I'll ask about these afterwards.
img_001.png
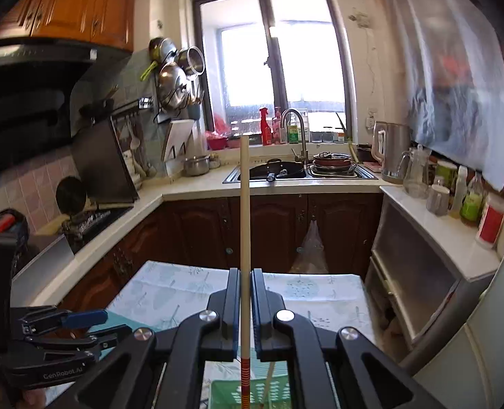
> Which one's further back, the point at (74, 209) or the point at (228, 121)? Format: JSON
{"value": "point at (228, 121)"}
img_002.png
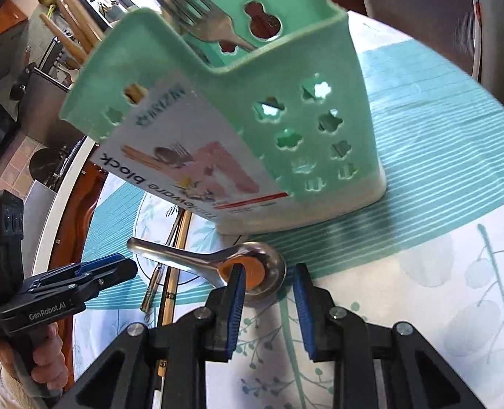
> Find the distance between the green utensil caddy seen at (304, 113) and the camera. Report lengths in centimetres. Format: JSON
{"value_cm": 7.5}
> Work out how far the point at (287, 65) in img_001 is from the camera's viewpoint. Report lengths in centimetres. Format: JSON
{"value_cm": 129.5}
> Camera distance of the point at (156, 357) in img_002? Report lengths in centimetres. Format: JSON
{"value_cm": 6.2}
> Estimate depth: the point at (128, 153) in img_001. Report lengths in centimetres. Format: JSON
{"value_cm": 101.4}
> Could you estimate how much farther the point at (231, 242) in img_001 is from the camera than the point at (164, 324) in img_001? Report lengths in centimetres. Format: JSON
{"value_cm": 65.3}
